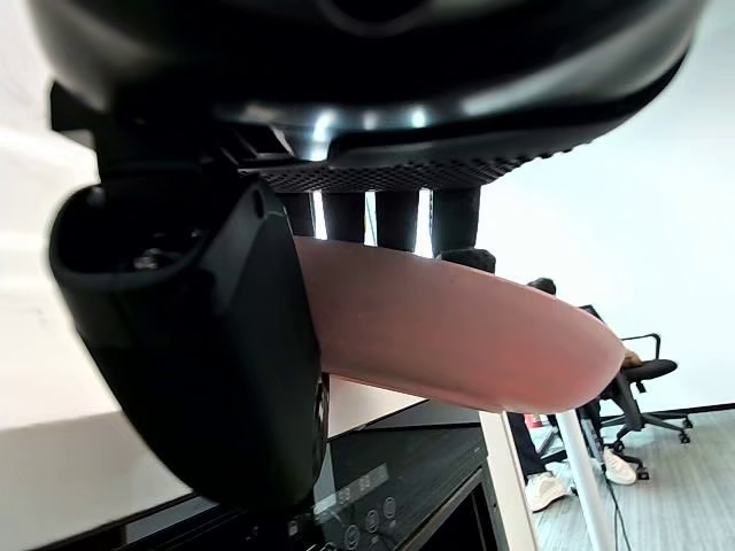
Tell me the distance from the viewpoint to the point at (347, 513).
approximately 24.9cm
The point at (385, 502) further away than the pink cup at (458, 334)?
yes
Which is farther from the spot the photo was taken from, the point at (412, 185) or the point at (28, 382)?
the point at (28, 382)
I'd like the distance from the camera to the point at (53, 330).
approximately 14.0cm
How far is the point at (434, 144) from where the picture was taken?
approximately 6.3cm
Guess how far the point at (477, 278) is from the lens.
approximately 8.6cm
